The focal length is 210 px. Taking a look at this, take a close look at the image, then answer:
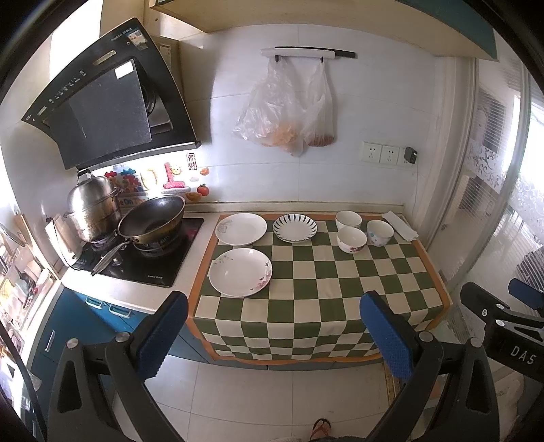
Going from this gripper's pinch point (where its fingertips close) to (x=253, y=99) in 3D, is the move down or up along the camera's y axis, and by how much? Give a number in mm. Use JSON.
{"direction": "up", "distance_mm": 466}

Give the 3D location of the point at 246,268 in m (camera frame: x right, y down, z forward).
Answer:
(-0.096, 0.132, 0.712)

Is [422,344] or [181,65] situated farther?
[181,65]

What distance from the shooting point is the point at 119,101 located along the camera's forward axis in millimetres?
448

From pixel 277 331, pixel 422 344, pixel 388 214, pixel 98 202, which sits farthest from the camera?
pixel 388 214

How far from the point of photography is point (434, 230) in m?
0.781

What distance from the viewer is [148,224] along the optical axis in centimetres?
81.9

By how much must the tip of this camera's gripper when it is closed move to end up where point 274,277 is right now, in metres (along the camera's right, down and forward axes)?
(0.001, 0.121, 0.553)

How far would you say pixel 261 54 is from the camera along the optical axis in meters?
0.523

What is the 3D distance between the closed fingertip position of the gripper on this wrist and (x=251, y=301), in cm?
51.7

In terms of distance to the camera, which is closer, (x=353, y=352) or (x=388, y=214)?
(x=353, y=352)

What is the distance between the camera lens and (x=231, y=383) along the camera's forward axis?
0.979 m

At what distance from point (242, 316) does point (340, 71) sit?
2.982ft

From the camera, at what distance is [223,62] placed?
570mm

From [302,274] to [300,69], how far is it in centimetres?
73.7

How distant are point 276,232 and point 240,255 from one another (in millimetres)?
193

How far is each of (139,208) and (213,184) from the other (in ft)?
1.224

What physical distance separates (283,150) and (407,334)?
32.78 inches

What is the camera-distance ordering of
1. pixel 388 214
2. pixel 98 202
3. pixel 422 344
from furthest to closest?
pixel 388 214 → pixel 98 202 → pixel 422 344

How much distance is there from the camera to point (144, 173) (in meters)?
0.883

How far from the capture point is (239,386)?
3.163 ft

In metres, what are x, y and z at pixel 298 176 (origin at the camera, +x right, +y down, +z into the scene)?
(0.103, -0.235, 0.887)

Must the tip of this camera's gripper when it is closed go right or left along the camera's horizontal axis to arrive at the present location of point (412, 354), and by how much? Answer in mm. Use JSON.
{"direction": "right", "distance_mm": 56}

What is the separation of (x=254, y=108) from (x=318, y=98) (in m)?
0.223

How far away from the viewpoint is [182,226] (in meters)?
0.907

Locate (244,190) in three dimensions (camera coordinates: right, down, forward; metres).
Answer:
(-0.136, -0.187, 0.944)

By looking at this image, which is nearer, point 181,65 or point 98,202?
point 181,65
